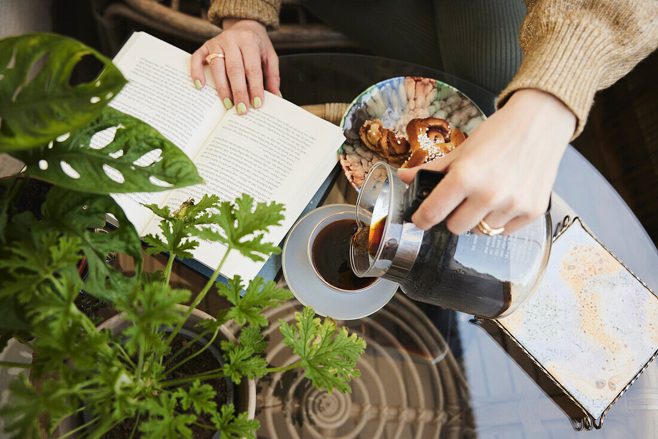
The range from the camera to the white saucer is 0.535 m.
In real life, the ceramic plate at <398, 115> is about 0.175 m long.
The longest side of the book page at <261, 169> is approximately 0.215 m.
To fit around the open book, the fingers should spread 0.288 m.
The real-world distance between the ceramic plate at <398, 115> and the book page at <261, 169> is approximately 0.204 m.
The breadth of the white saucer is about 0.123 m.
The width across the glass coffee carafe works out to 0.118 m.
